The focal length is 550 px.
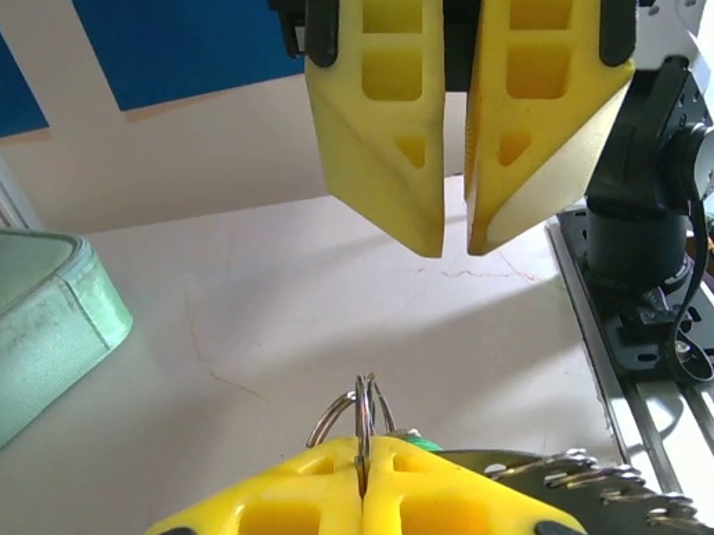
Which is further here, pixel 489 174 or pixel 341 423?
pixel 341 423

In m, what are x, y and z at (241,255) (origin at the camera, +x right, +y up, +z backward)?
(-0.119, 0.013, -0.563)

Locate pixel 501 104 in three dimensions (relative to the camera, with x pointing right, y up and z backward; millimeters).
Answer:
(24, 27, -91)

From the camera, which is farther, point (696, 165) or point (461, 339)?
point (461, 339)

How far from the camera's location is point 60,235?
476 millimetres

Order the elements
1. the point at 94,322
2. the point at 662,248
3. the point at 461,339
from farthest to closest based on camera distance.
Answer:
1. the point at 94,322
2. the point at 461,339
3. the point at 662,248

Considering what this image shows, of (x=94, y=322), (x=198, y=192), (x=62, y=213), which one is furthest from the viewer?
(x=62, y=213)

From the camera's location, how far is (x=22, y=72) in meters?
0.698

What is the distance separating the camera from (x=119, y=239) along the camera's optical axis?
0.670 metres

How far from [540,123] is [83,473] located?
377 millimetres

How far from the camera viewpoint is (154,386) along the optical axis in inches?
16.40

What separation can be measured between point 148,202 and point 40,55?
0.739 ft

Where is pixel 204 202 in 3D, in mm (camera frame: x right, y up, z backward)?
(-216, 92, -770)

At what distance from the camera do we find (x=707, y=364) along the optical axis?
0.304m

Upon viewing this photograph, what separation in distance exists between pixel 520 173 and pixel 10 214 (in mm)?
888

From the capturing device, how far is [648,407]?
303 millimetres

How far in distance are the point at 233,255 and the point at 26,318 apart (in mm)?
210

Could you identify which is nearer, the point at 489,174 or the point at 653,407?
the point at 489,174

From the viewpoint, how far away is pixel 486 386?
1.122 ft

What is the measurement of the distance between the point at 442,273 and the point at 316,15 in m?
0.370

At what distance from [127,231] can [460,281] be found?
45.0 cm

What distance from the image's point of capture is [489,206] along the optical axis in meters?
0.089

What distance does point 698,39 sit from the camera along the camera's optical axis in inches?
11.42
